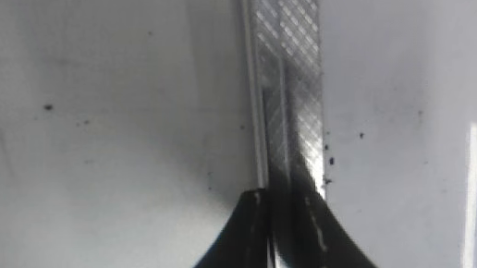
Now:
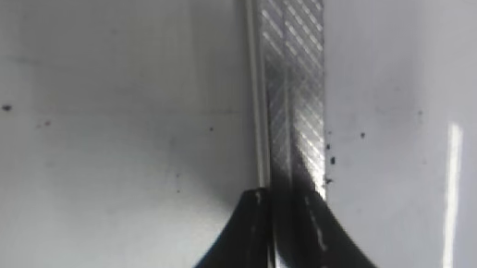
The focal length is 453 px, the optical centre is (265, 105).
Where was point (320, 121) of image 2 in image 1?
[318, 121]
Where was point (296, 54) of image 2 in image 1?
[292, 54]
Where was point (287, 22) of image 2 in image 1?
[282, 23]
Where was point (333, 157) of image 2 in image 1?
[331, 158]
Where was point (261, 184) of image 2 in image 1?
[260, 185]
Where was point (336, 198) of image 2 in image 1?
[335, 198]
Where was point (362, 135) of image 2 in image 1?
[361, 135]
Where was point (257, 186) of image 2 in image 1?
[256, 186]
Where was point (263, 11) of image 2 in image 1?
[258, 12]
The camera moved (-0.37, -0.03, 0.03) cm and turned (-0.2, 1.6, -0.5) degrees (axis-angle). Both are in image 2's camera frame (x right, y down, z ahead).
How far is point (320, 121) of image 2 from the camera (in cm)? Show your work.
Match in image 1: (318, 121)
Lens distortion: small
Corrected for the turn = (318, 121) rotated by (0.2, -1.6, 0.5) degrees = (305, 120)
Shift in x = 305 − 320 = -15 px
Pixels from centre = 305 − 265 = 40 px
Depth = (focal length × move right − pixels from centre × move ahead) ÷ shift = (453 × (-0.37) − 40 × 0.03) ÷ (-15) = (-167.61 − 1.2) ÷ (-15) = -168.81 ÷ (-15) = 11.3 cm
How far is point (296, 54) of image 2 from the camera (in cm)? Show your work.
Match in image 1: (292, 54)
Lens distortion: small
Corrected for the turn = (292, 54) rotated by (0.2, -1.6, 0.5) degrees = (280, 53)
Shift in x = 280 − 296 = -16 px
Pixels from centre = 280 − 265 = 15 px
Depth = (focal length × move right − pixels from centre × move ahead) ÷ shift = (453 × (-0.37) − 15 × 0.03) ÷ (-16) = (-167.61 − 0.45) ÷ (-16) = -168.06 ÷ (-16) = 10.5 cm
